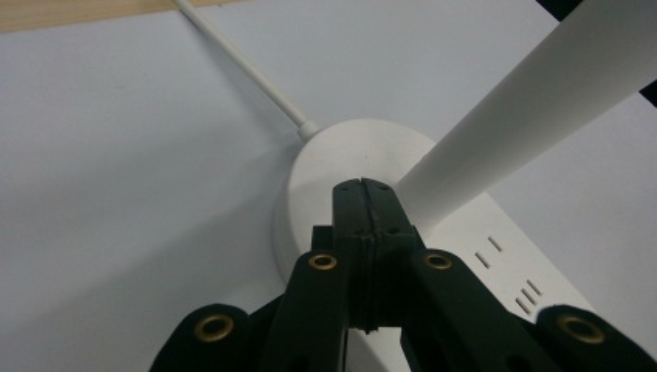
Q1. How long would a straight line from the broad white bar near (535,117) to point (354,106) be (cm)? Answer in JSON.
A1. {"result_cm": 13.5}

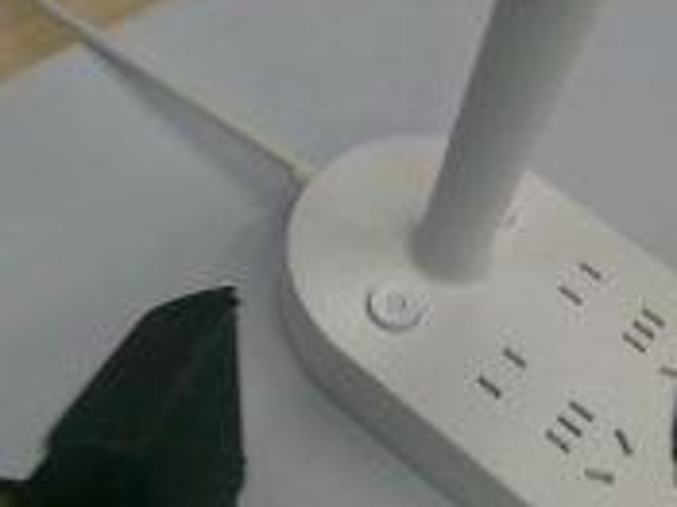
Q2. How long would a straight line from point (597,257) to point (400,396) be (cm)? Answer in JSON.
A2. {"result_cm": 8.4}

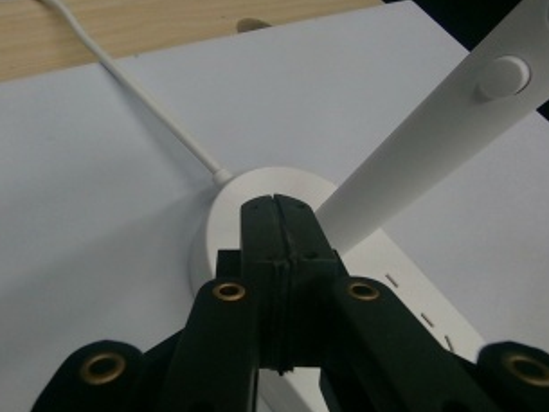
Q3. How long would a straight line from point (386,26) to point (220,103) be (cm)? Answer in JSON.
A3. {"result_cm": 25.7}

